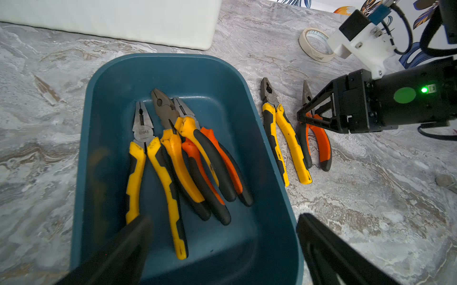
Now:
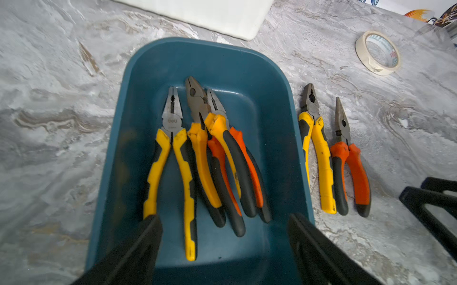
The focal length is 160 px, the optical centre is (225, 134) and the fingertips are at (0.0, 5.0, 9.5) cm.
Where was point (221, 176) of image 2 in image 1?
[199, 173]
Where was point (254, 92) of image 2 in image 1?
[218, 93]
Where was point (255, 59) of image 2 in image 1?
[212, 63]
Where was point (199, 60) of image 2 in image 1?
[160, 72]
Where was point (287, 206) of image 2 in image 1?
[263, 184]
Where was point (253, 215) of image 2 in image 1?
[233, 198]
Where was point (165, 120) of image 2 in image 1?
[136, 133]
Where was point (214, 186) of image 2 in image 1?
[194, 183]
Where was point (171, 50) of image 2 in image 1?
[131, 67]
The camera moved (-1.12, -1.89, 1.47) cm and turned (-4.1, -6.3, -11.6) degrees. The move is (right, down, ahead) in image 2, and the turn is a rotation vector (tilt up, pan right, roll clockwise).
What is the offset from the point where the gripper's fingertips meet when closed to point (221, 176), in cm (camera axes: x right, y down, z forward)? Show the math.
In image 1: (199, 173)
Lens distortion: small
Corrected for the turn = (199, 173) rotated by (4.1, 6.3, 11.6) degrees = (211, 157)
Shift in y = 157 - 176 = -19 px
Pixels from centre = 157 - 134 = 23 px
Depth = (focal length × move down - pixels from centre × move ahead) / shift = (160 × (-1.89) - 23 × 1.47) / (-19) = (-302.4 - 33.81) / (-19) = -336.21 / (-19) = 17.7 cm
Right of the camera ≈ -0.5 cm
Down from the camera ≈ 4.4 cm
Offset = (right, down, depth) - fingertips = (-0.5, 4.4, 17.7) - (0.0, 5.0, 9.5) = (-0.5, -0.6, 8.2) cm
Would the fingertips close on that exact spot? no
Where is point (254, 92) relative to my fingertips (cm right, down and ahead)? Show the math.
In image 1: (218, 93)
Lens distortion: small
Corrected for the turn = (218, 93) rotated by (4.1, 6.3, 11.6) degrees = (245, 82)
Shift in y = 82 - 92 = -10 px
Pixels from centre = 82 - 134 = -52 px
Depth = (focal length × move down - pixels from centre × move ahead) / shift = (160 × (-1.89) - (-52) × 1.47) / (-10) = (-302.4 - (-76.44)) / (-10) = -225.96 / (-10) = 22.6 cm
Right of the camera ≈ 4.1 cm
Down from the camera ≈ -5.6 cm
Offset = (right, down, depth) - fingertips = (4.1, -5.6, 22.6) - (0.0, 5.0, 9.5) = (4.1, -10.6, 13.1) cm
Would the fingertips close on that exact spot? no
